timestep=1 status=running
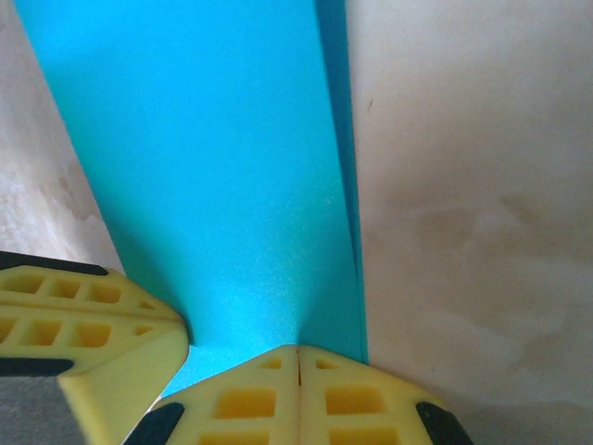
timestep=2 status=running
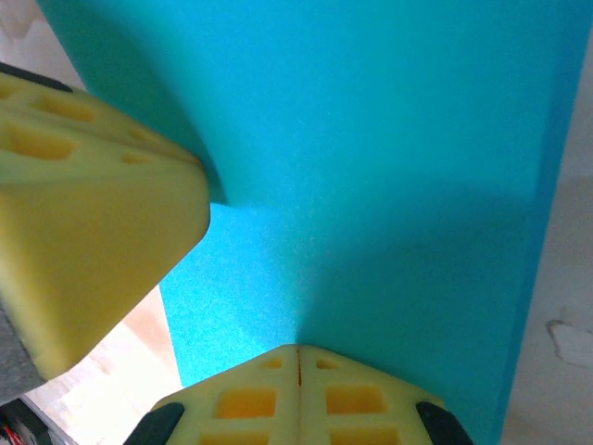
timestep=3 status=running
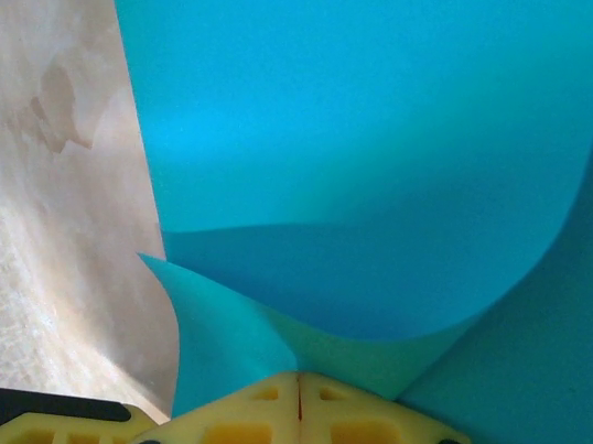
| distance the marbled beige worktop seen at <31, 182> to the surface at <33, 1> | 7.7 centimetres |
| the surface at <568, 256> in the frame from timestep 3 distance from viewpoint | 5.2 centimetres |
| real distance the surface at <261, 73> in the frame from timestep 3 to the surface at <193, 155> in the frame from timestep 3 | 2.9 centimetres |
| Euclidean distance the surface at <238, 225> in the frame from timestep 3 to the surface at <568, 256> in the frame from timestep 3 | 6.2 centimetres |
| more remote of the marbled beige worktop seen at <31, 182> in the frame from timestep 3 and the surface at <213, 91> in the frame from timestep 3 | the marbled beige worktop seen at <31, 182> in the frame from timestep 3 |
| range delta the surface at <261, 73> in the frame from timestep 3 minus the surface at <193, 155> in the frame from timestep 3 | -2.0 centimetres |
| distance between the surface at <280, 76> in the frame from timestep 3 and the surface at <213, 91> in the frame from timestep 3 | 1.8 centimetres |
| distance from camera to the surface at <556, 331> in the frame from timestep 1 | 5.2 centimetres |
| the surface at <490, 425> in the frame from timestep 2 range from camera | 6.9 centimetres |
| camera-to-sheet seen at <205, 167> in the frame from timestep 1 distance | 9.2 centimetres |
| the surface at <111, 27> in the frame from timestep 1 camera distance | 9.1 centimetres |
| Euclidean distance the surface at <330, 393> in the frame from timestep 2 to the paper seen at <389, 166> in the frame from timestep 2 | 4.4 centimetres |
